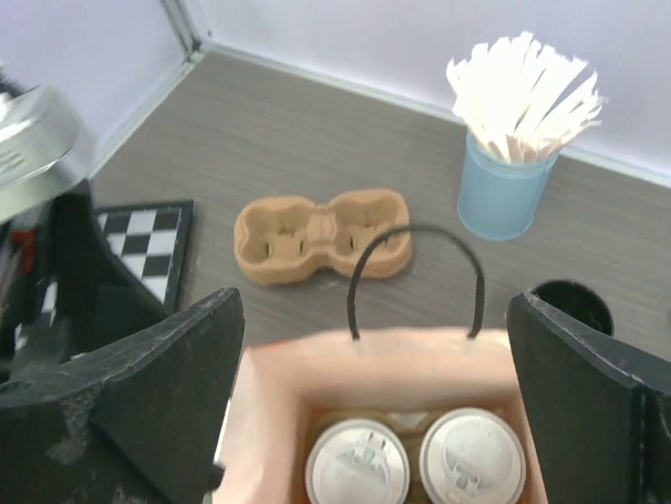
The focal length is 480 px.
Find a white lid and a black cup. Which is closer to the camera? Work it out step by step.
White lid: at (473, 461), depth ~ 40.0 cm
Black cup: at (567, 295), depth ~ 50.8 cm
Depths: 40.0 < 50.8
Answer: white lid
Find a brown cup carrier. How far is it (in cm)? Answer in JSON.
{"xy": [300, 236], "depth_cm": 62.2}
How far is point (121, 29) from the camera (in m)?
0.779
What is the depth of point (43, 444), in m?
0.061
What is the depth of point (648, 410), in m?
0.072
